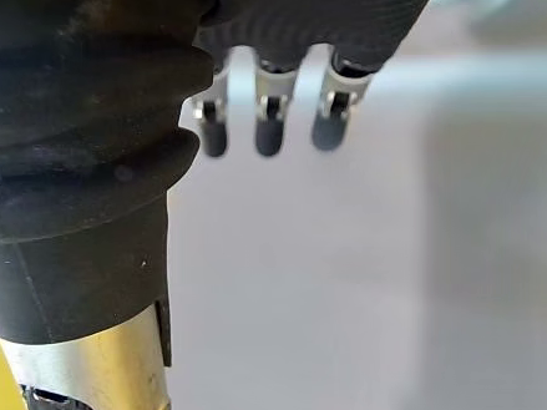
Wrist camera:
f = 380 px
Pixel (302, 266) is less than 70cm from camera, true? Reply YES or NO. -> YES
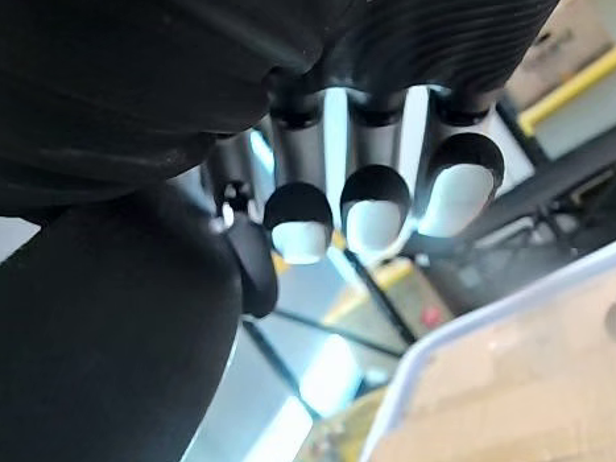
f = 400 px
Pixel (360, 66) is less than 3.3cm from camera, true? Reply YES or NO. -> NO
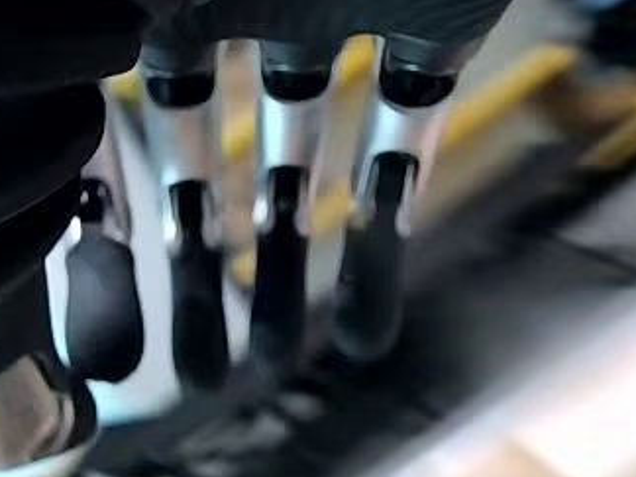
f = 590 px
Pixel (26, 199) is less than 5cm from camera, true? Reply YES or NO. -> NO
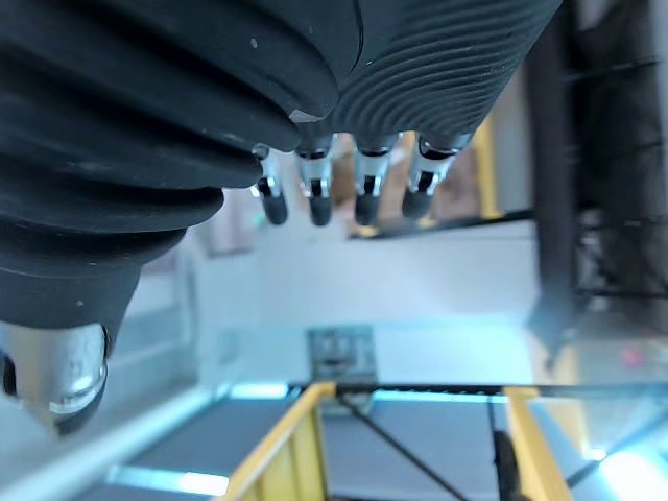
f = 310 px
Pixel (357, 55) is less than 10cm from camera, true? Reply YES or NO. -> YES
